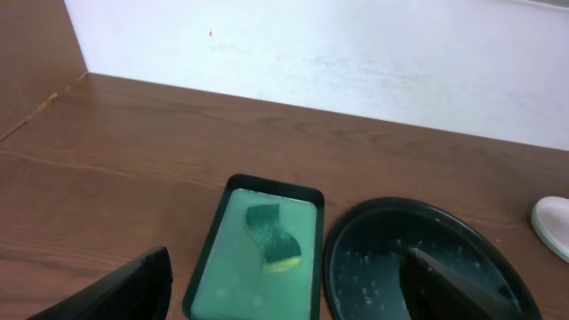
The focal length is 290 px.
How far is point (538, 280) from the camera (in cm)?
53.3
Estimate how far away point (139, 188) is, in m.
0.56
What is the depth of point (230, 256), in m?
0.47
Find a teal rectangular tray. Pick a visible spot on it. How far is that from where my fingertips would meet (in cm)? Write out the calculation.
Where the fingertips would meet: pixel (284, 262), depth ≈ 9.5 cm
Teal rectangular tray: pixel (222, 266), depth ≈ 46.1 cm
Forward = object depth - fingertip depth = 46.1 - 9.5 = 36.6 cm
Right of the fingertips ≈ -10.2 cm
Down from the fingertips ≈ 13.6 cm
Straight-line distance = √(forward² + right² + down²) = √(36.6² + (-10.2)² + 13.6²) = 40.4 cm
